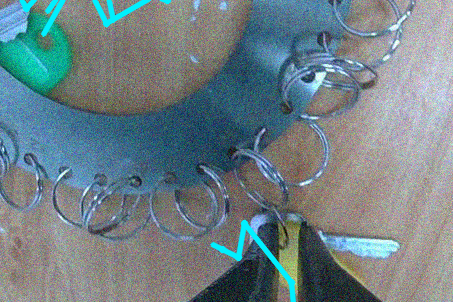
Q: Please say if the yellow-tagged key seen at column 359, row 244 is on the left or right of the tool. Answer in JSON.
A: {"estimate": "right"}
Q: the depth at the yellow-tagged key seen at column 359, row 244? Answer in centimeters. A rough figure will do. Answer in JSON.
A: {"estimate_cm": 16}
